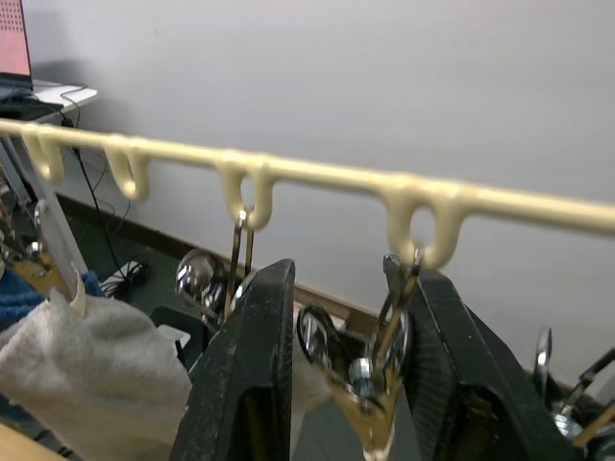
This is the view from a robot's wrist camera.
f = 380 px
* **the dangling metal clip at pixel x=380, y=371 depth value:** 3.2 in.
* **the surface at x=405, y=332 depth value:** 3.1 in.
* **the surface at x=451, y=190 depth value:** 2.8 in.
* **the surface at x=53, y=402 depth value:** 6.0 in.
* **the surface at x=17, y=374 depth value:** 5.7 in.
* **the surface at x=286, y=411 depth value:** 2.7 in.
